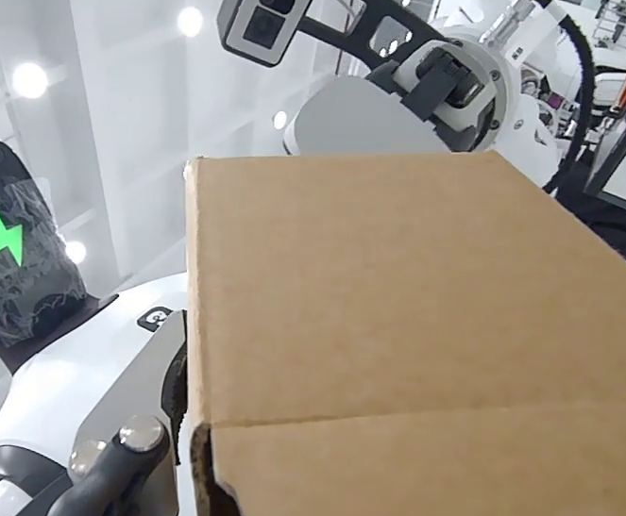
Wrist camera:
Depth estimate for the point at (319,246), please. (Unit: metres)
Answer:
0.084 m
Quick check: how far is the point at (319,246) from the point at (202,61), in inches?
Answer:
194.5 in
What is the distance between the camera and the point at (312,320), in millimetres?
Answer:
69 mm
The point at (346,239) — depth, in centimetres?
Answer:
8.7 cm
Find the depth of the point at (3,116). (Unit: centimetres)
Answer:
327.6 cm
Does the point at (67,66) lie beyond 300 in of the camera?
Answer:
no
